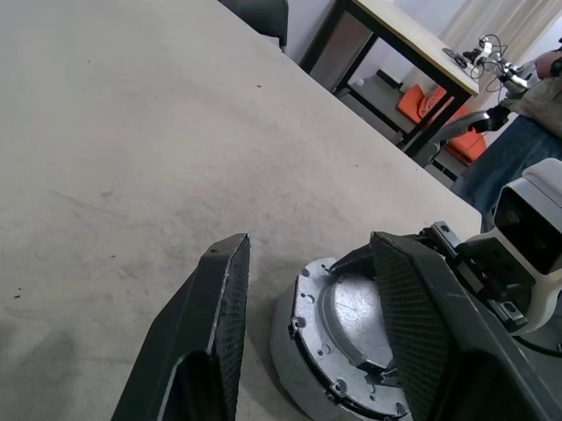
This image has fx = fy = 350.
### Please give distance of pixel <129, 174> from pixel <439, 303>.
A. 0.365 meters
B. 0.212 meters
B.

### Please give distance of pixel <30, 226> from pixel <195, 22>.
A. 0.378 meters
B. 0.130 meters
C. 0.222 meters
A.

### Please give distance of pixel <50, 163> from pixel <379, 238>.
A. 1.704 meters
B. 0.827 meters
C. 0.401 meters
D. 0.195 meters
D.

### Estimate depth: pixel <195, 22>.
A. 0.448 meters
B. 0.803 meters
A.

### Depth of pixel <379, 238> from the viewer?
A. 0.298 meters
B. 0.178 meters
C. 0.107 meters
C.

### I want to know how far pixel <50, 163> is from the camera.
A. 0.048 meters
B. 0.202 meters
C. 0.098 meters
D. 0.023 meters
B.

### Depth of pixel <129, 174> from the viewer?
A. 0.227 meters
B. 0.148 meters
A.

